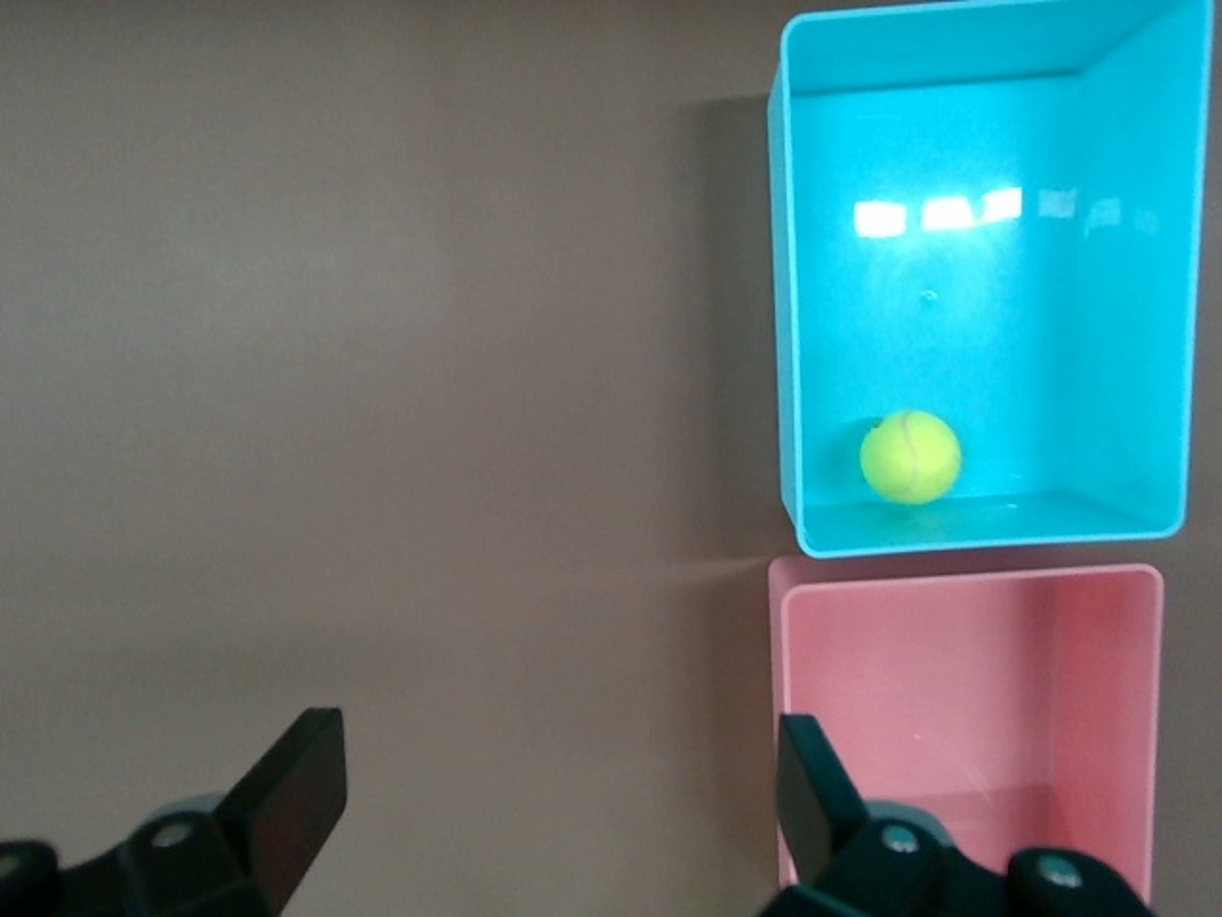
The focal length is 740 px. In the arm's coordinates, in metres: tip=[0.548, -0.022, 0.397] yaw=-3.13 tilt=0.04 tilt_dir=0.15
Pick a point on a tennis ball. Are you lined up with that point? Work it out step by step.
Tennis ball: at (909, 453)
Going straight down, the gripper lands at: (618, 476)
Gap right in the picture ~ 0.198 m
Gap up in the picture ~ 0.022 m
Picture right, in the arm's axes = (cos(yaw), sin(yaw)) = (cos(-3.13), sin(-3.13)) = (-1.000, -0.012)
Picture up, in the arm's axes = (-sin(yaw), cos(yaw)) = (0.012, -1.000)
Move = gap right * picture right + gap up * picture up = 0.198 * (-1.000, -0.012) + 0.022 * (0.012, -1.000) = (-0.198, -0.024) m
Target = tip + move = (0.548, -0.022) + (-0.198, -0.024) = (0.350, -0.046) m
Distance to move = sqrt((-0.198)**2 + (-0.024)**2) = 0.199 m
Lined up (within 0.02 m)? 0.199 >= 0.02, so no
